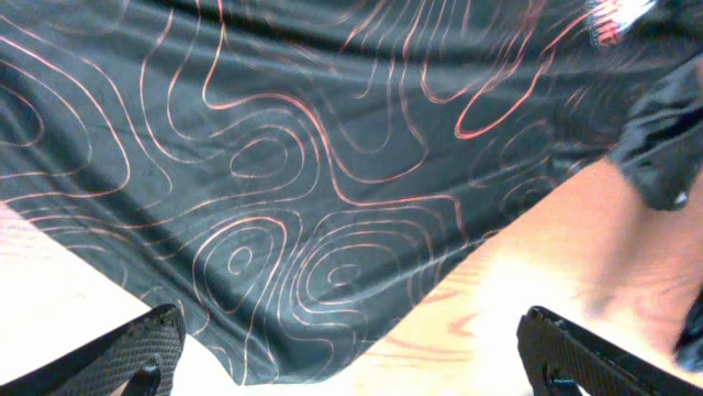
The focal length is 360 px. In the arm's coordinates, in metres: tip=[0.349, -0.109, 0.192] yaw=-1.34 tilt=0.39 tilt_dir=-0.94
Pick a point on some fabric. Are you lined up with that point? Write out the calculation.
Fabric: pixel (271, 152)
Spot straight below the gripper: (260, 165)
Gap right in the picture ≈ 0.010 m
Gap up in the picture ≈ 0.010 m
Picture right, in the arm's axes = (cos(yaw), sin(yaw)) = (cos(-1.34), sin(-1.34)) = (0.229, -0.973)
Picture up, in the arm's axes = (-sin(yaw), cos(yaw)) = (0.973, 0.229)
Move = gap right * picture right + gap up * picture up = 0.010 * (0.229, -0.973) + 0.010 * (0.973, 0.229) = (0.012, -0.007) m
Target = tip + move = (0.349, -0.109) + (0.012, -0.007) = (0.361, -0.116) m
Length of the move = sqrt(0.012^2 + (-0.007)^2) = 0.014 m
Lined up (within 0.02 m)? 0.014 < 0.02, so yes
